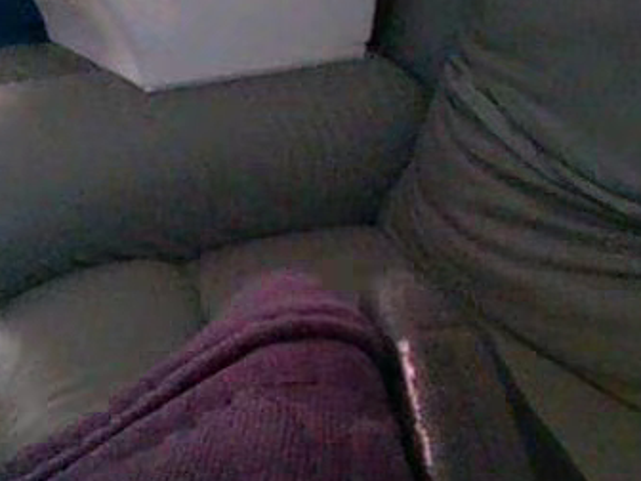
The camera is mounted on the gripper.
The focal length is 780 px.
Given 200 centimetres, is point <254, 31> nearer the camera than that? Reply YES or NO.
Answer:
YES
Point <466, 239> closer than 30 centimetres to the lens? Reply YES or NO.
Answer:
NO
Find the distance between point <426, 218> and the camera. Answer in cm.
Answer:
approximately 81.9 centimetres
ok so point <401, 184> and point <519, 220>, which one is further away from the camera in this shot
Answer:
point <401, 184>
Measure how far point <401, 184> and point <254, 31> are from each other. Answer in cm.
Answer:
approximately 23.4 centimetres
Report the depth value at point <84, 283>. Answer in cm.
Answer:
approximately 70.5 centimetres
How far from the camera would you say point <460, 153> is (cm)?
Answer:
approximately 79.5 centimetres
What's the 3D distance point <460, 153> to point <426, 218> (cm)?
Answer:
approximately 7.6 centimetres
